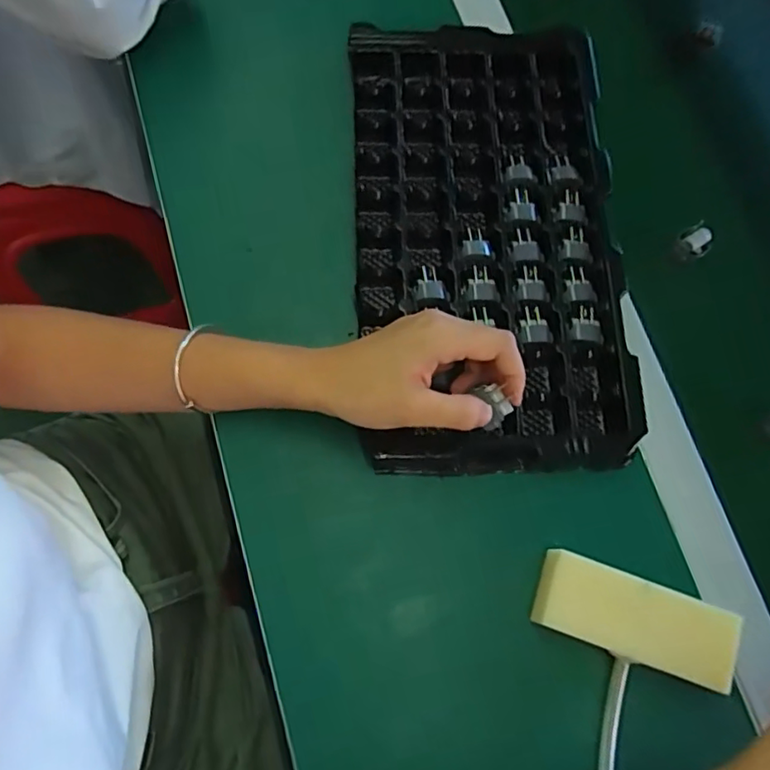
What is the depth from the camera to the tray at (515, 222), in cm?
45.2
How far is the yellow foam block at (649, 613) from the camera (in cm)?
38.2
